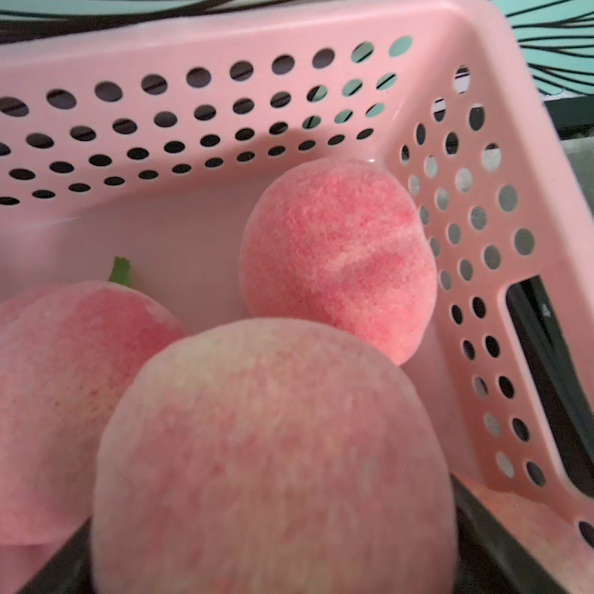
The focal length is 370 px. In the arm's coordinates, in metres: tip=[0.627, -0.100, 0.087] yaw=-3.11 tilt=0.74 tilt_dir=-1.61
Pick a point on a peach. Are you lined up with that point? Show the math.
Peach: at (273, 489)
Going straight down, the gripper lands at: (286, 490)
Offset right in the picture ≈ -0.005 m
Offset up in the picture ≈ 0.009 m
Picture right, in the arm's axes = (cos(yaw), sin(yaw)) = (cos(-3.11), sin(-3.11)) = (-1.000, -0.032)
Picture up, in the arm's axes = (-sin(yaw), cos(yaw)) = (0.032, -1.000)
Move = offset right × picture right + offset up × picture up = -0.005 × (-1.000, -0.032) + 0.009 × (0.032, -1.000) = (0.005, -0.009) m
Target = tip + move = (0.627, -0.100) + (0.005, -0.009) = (0.632, -0.109) m
Distance to move = √(0.005² + (-0.009)²) = 0.010 m
Lined up (within 0.02 m)? 0.010 < 0.02, so yes
